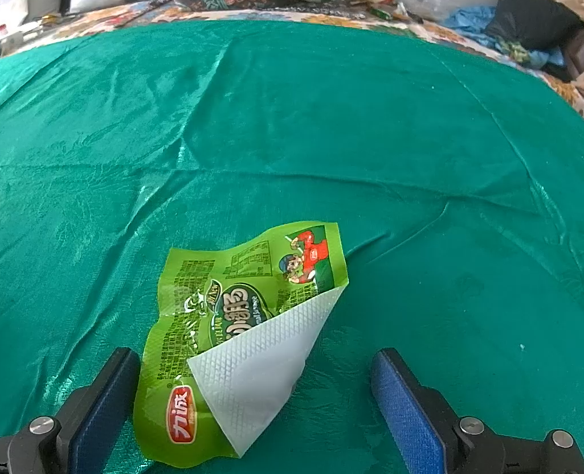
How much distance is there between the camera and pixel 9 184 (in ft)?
0.564

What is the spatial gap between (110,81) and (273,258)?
26.4cm

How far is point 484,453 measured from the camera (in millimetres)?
59

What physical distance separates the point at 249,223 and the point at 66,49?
441 millimetres

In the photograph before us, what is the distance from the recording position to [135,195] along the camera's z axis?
167 millimetres

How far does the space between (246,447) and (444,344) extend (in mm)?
84

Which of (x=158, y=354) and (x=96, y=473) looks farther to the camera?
(x=158, y=354)

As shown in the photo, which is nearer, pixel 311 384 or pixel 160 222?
pixel 311 384

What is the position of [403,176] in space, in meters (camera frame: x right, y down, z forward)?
(0.063, -0.035, 0.191)

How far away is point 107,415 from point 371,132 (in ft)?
0.693

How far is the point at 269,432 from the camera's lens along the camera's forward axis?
100 millimetres

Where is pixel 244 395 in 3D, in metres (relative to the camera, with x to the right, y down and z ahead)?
(-0.013, 0.045, 0.091)

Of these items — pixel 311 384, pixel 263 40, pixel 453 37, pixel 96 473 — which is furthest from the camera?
pixel 453 37

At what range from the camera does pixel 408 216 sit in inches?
6.66

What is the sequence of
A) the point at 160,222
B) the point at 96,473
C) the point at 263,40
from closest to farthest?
the point at 96,473 → the point at 160,222 → the point at 263,40

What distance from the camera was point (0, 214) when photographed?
0.154 metres

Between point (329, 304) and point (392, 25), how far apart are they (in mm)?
882

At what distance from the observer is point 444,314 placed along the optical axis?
0.437ft

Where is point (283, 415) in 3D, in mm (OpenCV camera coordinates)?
(-2, 58, 104)

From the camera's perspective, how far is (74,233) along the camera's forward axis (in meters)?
0.148

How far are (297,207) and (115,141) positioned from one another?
0.130 meters

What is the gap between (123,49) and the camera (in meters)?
0.337
